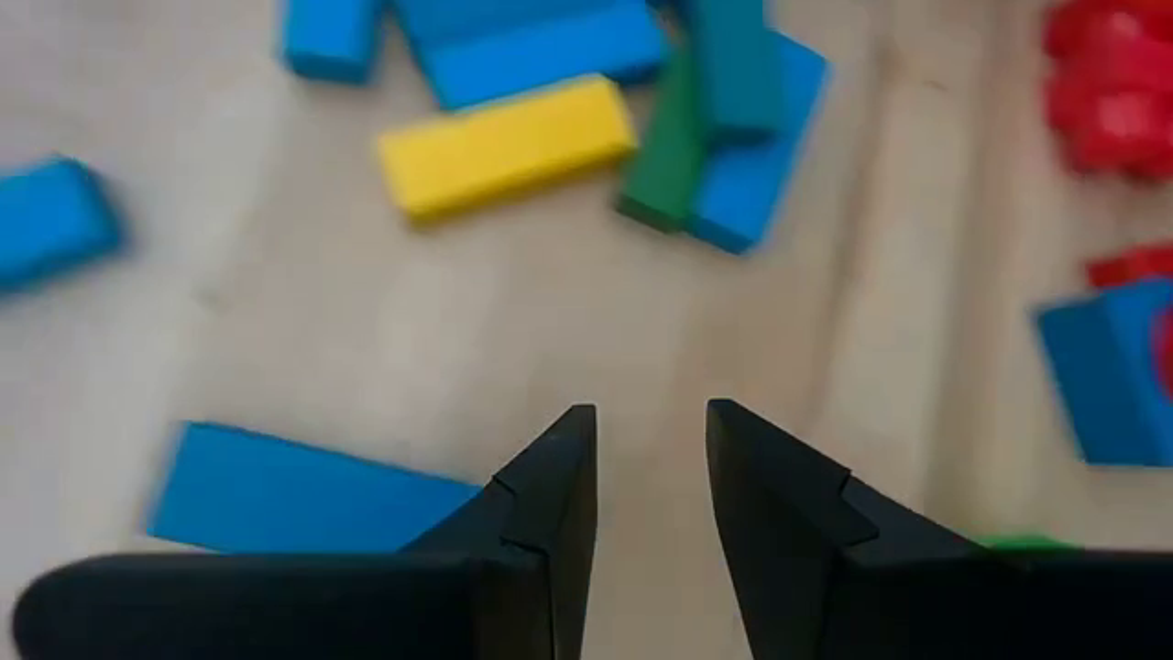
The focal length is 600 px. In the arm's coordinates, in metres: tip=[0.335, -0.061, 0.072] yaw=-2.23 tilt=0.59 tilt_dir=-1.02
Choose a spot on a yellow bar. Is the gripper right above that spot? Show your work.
Yellow bar: pixel (499, 149)
Where the gripper would land: (567, 446)
Offset right in the image ≈ -0.025 m
Offset up in the image ≈ 0.087 m
Image right, in the arm's axes = (cos(yaw), sin(yaw)) = (cos(-2.23), sin(-2.23)) = (-0.612, -0.790)
Image up, in the arm's axes = (-sin(yaw), cos(yaw)) = (0.790, -0.612)
Move = offset right × image right + offset up × image up = -0.025 × (-0.612, -0.790) + 0.087 × (0.790, -0.612) = (0.084, -0.033) m
New position = tip + move = (0.335, -0.061) + (0.084, -0.033) = (0.419, -0.094) m
Distance to move = √(0.084² + (-0.033)²) = 0.090 m
Lined up (within 0.02 m)? 0.090 ≥ 0.02, so no
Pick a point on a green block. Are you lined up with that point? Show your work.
Green block: pixel (666, 167)
Where the gripper would land: (567, 446)
Offset right in the image ≈ 0.027 m
Offset up in the image ≈ 0.086 m
Image right, in the arm's axes = (cos(yaw), sin(yaw)) = (cos(-2.23), sin(-2.23)) = (-0.612, -0.790)
Image up, in the arm's axes = (-sin(yaw), cos(yaw)) = (0.790, -0.612)
Move = offset right × image right + offset up × image up = 0.027 × (-0.612, -0.790) + 0.086 × (0.790, -0.612) = (0.051, -0.074) m
New position = tip + move = (0.335, -0.061) + (0.051, -0.074) = (0.386, -0.135) m
Distance to move = √(0.051² + (-0.074)²) = 0.090 m
Lined up (within 0.02 m)? 0.090 ≥ 0.02, so no
